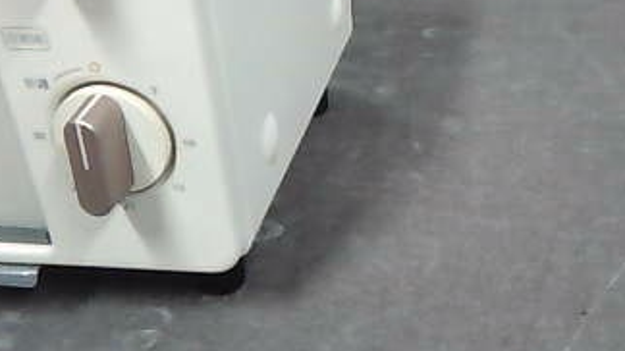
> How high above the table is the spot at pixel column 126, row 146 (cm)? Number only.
7.8
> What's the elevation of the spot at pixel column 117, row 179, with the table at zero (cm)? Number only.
7.1
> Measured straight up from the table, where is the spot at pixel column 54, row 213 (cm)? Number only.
4.8
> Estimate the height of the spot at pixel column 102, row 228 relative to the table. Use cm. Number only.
4.4
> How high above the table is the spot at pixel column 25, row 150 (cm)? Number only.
7.1
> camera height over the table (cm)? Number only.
20.6
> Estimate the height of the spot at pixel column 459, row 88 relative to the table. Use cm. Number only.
0.0
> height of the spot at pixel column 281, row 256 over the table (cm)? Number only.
0.0
